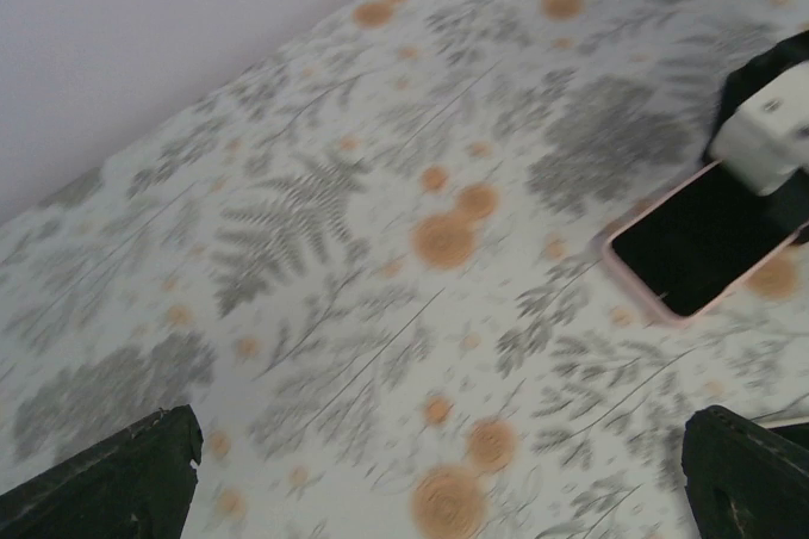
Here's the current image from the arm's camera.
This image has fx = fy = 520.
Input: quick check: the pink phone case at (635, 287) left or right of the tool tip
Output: Right
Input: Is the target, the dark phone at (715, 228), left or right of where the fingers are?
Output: Right
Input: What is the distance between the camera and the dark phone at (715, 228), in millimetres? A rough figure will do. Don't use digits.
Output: Three hundred fifty-four millimetres
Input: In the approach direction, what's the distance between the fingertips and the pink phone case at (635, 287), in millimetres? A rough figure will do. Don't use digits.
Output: Two hundred thirty-four millimetres
